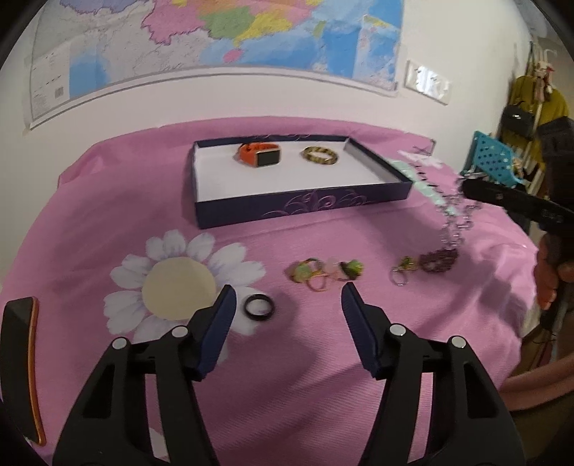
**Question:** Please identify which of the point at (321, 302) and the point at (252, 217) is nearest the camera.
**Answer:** The point at (321, 302)

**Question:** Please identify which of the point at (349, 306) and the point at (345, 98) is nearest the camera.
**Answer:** The point at (349, 306)

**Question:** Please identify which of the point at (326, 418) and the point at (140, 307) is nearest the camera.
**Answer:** The point at (326, 418)

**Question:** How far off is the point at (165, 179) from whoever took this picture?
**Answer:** About 27.3 cm

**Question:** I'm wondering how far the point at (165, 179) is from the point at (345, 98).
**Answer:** About 43.1 cm

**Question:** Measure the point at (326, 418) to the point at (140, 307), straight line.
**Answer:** About 15.0 cm

